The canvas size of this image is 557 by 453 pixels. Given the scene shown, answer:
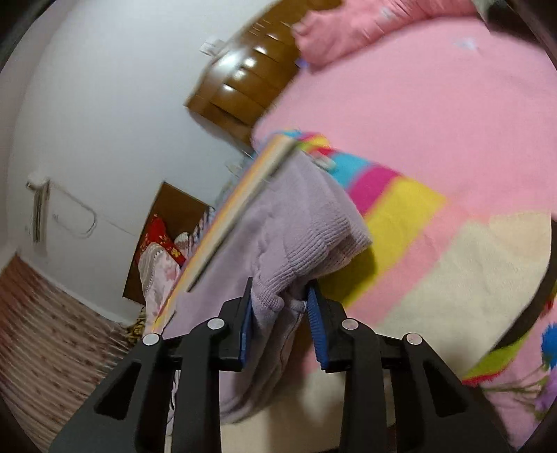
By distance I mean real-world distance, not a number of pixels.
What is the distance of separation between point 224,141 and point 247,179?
1303 millimetres

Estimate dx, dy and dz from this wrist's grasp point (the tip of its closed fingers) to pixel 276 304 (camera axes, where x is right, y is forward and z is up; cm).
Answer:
(-0.3, -2.9, 0.1)

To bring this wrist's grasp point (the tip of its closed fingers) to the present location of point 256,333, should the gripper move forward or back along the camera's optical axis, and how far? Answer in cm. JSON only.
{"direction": "back", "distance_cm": 2.9}

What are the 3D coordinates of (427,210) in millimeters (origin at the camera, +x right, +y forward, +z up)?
(91, 111, 12)

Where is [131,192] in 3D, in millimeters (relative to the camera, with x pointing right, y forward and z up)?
(-1307, 1544, 335)

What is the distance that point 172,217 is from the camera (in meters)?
1.720

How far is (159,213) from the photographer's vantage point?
5.464 feet

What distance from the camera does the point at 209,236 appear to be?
530 mm

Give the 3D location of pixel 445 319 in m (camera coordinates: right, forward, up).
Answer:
(0.079, 0.074, -0.042)

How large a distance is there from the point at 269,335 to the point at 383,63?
636mm

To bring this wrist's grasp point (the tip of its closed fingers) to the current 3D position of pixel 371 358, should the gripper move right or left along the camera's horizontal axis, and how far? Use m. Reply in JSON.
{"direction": "right", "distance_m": 0.029}

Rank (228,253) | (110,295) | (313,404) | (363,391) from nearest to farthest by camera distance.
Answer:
1. (363,391)
2. (313,404)
3. (228,253)
4. (110,295)

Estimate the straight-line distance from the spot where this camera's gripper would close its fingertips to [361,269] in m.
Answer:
0.053

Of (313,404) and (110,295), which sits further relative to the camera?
(110,295)

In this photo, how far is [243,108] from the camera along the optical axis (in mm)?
1336

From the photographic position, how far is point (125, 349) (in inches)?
68.66

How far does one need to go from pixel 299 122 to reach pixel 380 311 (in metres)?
0.704

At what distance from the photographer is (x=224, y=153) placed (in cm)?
162.7

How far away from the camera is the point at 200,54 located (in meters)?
1.169

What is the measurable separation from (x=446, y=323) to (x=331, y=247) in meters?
0.072

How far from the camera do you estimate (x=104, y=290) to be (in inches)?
73.51

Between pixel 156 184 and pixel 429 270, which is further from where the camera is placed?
pixel 156 184

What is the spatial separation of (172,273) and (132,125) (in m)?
1.235

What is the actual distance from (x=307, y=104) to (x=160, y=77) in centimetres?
136.4

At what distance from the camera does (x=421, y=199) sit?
11.9cm

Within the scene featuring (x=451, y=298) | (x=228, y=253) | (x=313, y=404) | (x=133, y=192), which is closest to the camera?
(x=451, y=298)

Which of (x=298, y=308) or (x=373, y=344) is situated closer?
(x=373, y=344)
